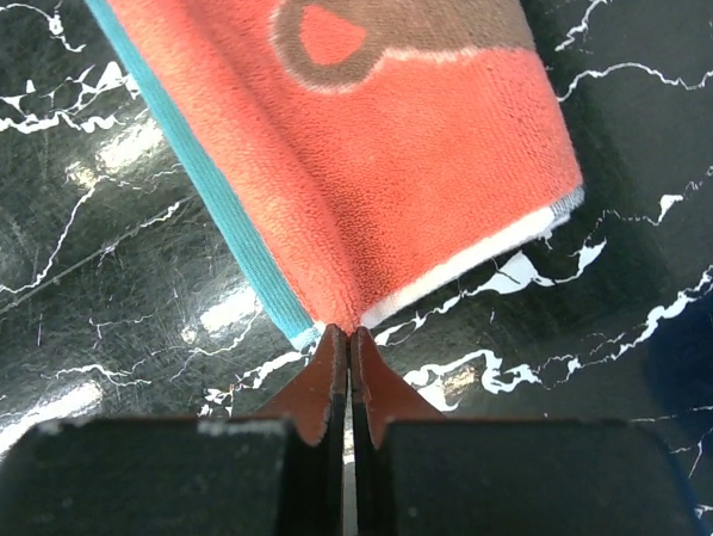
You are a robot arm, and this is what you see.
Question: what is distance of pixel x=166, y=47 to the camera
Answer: The camera is 14.0 centimetres from pixel x=166, y=47.

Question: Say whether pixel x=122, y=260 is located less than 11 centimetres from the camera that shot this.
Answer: No.

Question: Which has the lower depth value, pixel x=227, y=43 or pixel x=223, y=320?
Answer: Pixel x=227, y=43 is the nearer one.

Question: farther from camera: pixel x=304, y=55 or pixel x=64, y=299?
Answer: The more distant is pixel x=64, y=299.

